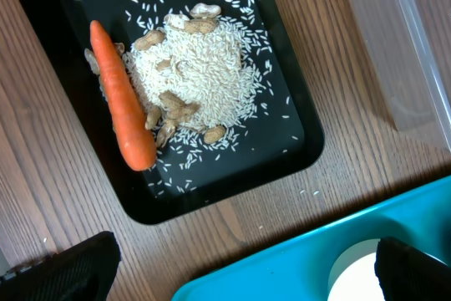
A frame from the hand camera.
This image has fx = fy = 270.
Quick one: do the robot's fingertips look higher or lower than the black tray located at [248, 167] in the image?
Lower
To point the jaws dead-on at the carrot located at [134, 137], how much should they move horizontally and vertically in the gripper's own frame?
Left: 10.0 centimeters, down: 2.2 centimeters
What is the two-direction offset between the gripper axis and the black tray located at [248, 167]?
Right: 0.1 centimeters, down: 6.0 centimeters
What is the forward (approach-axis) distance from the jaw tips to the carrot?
15.0 centimeters
